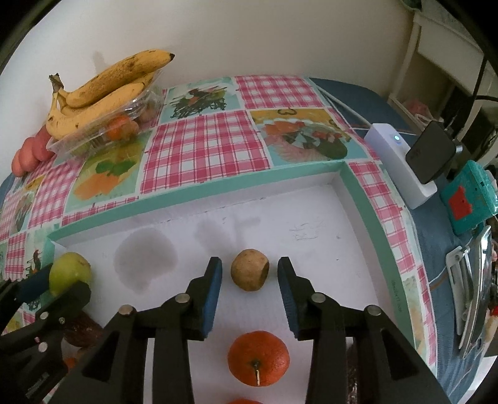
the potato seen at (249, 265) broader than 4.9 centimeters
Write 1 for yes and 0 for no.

0

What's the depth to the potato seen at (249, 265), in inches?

approximately 4.3 inches

